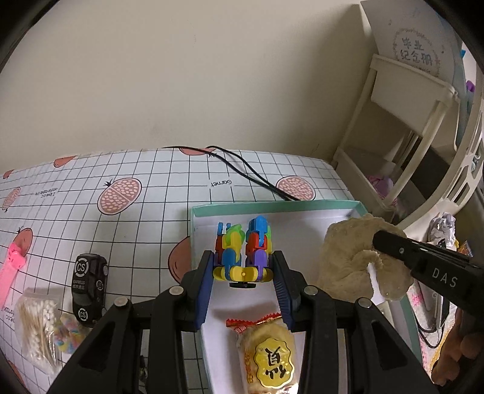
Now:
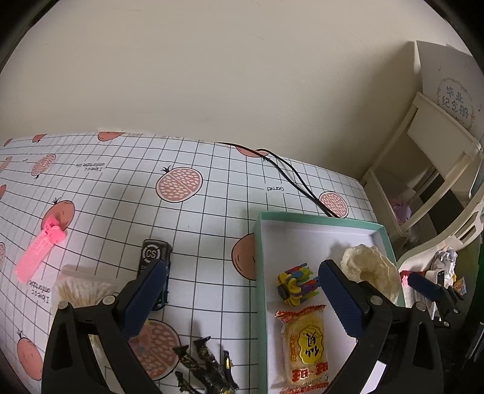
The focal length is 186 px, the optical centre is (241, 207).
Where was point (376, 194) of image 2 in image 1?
[350, 171]
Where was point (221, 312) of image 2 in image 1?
hidden
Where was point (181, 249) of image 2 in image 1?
[117, 261]
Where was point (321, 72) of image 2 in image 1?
[258, 52]
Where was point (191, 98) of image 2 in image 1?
[132, 109]
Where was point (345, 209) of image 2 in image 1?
[311, 192]
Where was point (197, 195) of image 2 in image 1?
[135, 204]
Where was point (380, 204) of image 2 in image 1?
[356, 181]
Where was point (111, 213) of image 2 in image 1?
[60, 234]
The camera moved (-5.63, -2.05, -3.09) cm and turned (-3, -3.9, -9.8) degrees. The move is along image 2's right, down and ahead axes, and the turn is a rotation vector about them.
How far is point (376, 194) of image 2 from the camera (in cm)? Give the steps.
Same point in image 1: (350, 171)
Lens distortion: too large to triangulate
Depth by eye ≈ 38.0 cm
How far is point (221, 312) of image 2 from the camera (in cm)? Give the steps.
Same point in image 1: hidden, so can't triangulate
Depth by eye ≈ 16.4 cm
